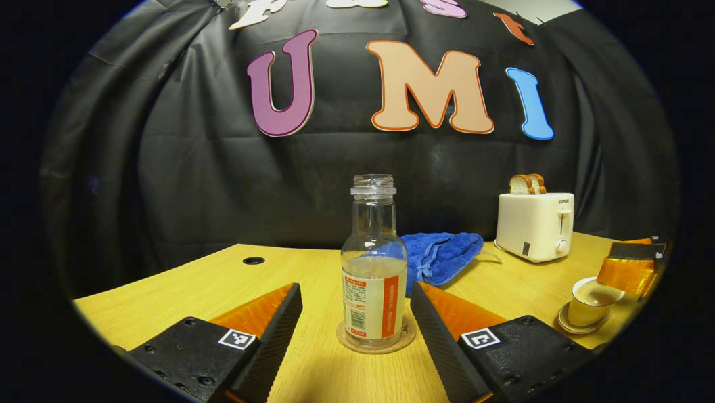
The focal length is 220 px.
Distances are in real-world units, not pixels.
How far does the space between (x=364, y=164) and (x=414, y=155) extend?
130 mm

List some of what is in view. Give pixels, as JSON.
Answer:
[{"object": "water bottle", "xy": [375, 270]}]

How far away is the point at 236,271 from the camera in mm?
363

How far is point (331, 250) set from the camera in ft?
1.815

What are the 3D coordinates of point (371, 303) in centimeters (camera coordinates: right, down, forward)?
(1.1, 9.4, 15.8)

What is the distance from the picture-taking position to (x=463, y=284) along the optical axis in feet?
0.960

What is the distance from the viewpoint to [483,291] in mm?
258

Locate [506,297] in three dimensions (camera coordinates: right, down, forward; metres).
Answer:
(0.208, 0.155, 0.223)

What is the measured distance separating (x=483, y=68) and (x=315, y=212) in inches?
28.19

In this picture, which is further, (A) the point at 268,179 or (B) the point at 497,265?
(A) the point at 268,179

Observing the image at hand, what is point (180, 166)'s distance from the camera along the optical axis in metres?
0.524

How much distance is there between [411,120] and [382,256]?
455mm

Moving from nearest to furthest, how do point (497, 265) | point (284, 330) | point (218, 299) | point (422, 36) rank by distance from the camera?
1. point (284, 330)
2. point (218, 299)
3. point (497, 265)
4. point (422, 36)

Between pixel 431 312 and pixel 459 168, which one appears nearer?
pixel 431 312

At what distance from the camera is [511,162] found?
49.2 cm

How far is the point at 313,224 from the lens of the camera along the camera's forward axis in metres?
0.555

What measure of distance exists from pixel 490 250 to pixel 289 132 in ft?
2.022

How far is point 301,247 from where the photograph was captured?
56.6 cm
